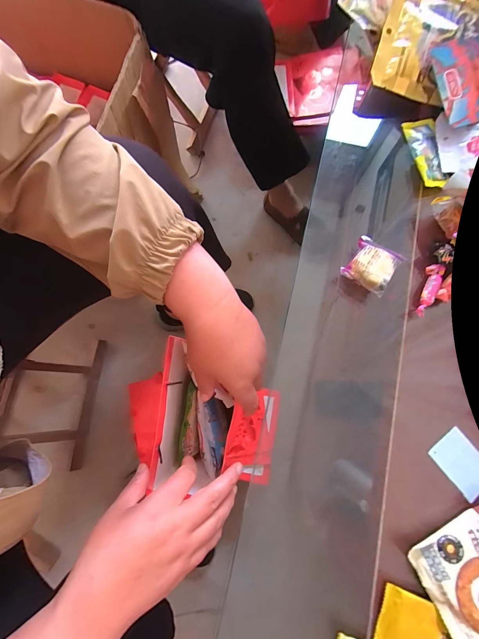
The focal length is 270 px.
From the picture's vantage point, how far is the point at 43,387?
72.5 cm

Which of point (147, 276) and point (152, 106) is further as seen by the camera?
point (152, 106)

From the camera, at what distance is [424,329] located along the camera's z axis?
1.278 meters

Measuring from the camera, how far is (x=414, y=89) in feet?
1.126

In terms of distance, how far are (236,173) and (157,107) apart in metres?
0.350

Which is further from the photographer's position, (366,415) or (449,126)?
(366,415)

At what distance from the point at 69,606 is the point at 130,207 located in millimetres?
317

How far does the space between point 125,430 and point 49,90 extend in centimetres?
70.7

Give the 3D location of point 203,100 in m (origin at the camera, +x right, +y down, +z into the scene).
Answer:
(-0.127, -0.766, 0.955)

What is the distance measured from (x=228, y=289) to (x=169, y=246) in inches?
2.63

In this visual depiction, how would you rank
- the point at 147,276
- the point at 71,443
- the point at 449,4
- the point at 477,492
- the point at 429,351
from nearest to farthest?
the point at 147,276, the point at 477,492, the point at 449,4, the point at 71,443, the point at 429,351

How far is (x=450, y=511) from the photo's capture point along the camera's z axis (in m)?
0.270

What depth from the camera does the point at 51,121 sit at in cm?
21.3

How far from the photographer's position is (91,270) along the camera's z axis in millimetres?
291

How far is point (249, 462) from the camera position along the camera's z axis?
22.35 inches

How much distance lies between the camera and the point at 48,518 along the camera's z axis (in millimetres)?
616

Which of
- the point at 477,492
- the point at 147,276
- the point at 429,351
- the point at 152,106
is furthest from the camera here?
the point at 429,351

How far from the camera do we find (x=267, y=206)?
849mm

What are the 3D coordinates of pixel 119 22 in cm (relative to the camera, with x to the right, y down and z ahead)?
(-21.0, -51.7, 47.7)

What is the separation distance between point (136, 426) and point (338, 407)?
43.6 centimetres

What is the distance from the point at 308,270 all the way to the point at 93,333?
647mm

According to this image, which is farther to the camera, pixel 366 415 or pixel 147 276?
pixel 366 415

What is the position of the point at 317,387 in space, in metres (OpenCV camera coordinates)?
(0.191, 0.165, 0.667)
